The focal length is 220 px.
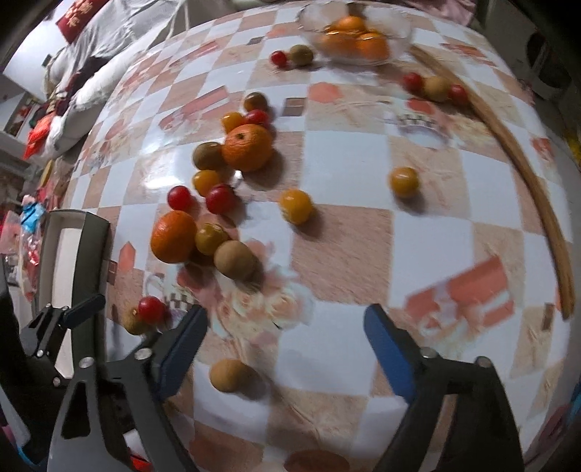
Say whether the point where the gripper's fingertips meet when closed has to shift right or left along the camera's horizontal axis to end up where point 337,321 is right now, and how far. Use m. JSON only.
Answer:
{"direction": "right", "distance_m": 0.031}

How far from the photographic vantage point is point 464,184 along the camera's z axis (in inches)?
4.90

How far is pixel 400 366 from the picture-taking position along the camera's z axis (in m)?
0.07

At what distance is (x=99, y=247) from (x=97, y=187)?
10.8 centimetres

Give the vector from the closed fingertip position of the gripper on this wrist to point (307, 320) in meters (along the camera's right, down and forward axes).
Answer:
(0.013, 0.009, 0.007)

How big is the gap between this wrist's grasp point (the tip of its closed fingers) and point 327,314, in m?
0.03

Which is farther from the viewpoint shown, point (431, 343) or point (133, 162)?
point (133, 162)

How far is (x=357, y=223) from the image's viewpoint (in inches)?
5.50

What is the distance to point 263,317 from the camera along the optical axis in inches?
5.63

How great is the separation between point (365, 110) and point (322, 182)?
0.266 ft

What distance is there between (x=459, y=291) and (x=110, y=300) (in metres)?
0.31

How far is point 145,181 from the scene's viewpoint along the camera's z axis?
194 mm

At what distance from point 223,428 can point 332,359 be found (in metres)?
0.11

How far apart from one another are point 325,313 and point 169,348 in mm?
93

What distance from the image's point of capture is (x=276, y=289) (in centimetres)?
14.4

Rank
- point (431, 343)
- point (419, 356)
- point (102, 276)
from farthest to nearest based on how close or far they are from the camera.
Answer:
point (102, 276), point (431, 343), point (419, 356)

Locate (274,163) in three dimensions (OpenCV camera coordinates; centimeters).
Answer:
(-0.8, -6.4, 16.1)

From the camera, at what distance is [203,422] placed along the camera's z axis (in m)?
0.14

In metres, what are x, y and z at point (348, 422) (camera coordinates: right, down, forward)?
(0.044, 0.122, 0.116)

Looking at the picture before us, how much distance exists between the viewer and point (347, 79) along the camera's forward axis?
16.2cm

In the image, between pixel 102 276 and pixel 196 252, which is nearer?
pixel 196 252

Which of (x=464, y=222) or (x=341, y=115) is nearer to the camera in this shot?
(x=464, y=222)

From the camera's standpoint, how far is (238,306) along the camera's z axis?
148mm

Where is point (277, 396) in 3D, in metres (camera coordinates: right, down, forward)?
(-0.006, 0.103, 0.131)

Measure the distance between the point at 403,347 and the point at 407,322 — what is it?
0.06 m

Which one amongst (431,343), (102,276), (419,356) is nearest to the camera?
(419,356)

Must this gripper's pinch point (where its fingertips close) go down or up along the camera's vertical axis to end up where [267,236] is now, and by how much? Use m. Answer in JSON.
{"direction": "up", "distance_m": 0.044}
